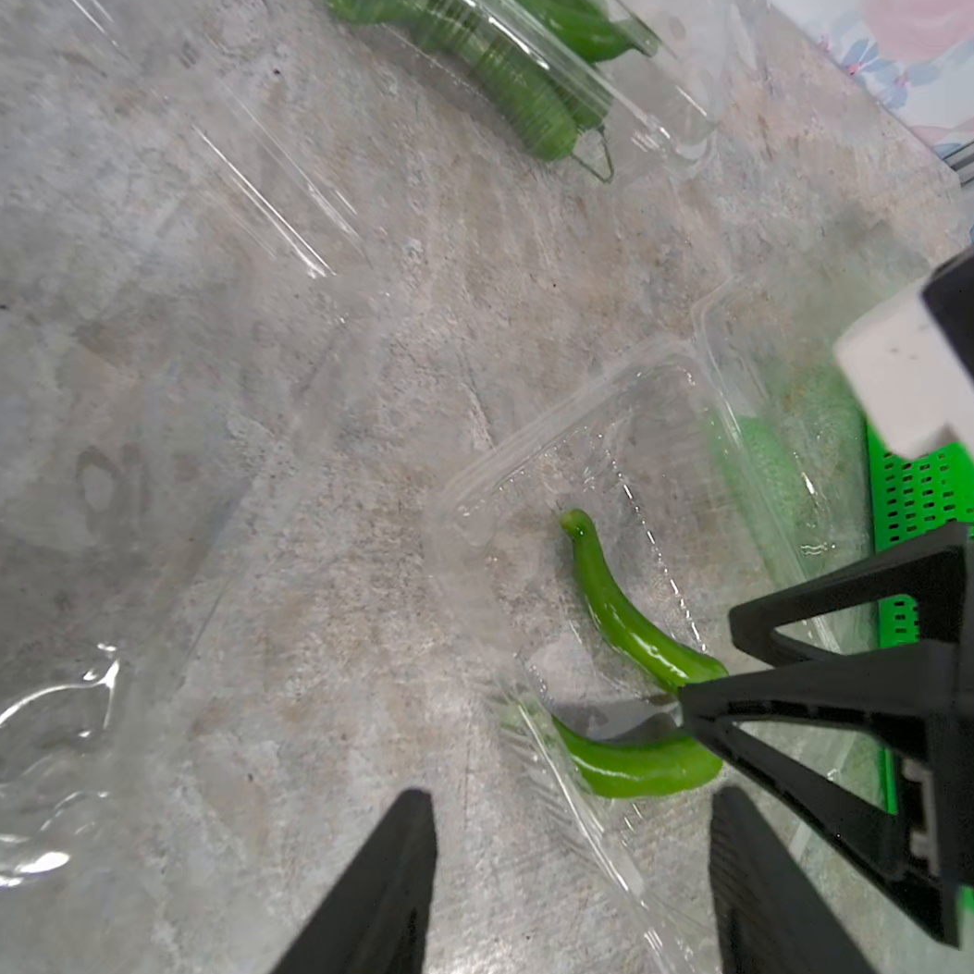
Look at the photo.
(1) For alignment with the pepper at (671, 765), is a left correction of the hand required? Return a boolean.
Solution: False
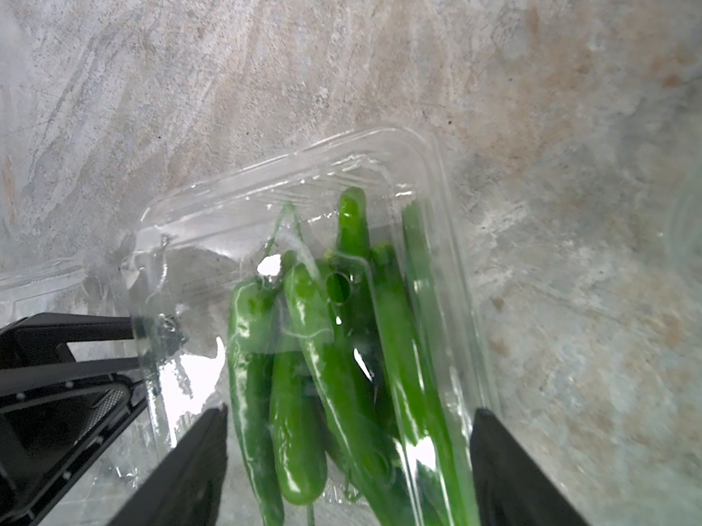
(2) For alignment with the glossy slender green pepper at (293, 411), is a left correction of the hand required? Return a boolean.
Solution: True
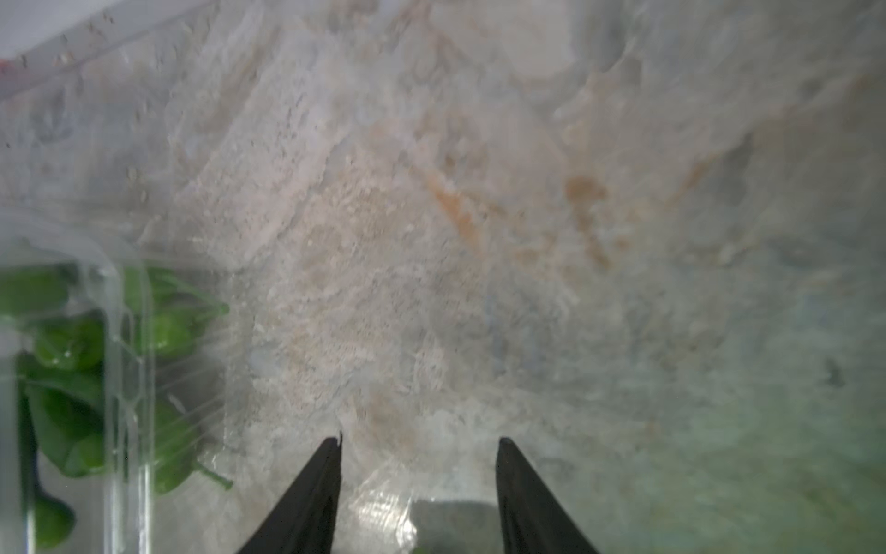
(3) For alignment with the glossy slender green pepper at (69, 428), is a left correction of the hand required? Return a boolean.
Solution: True
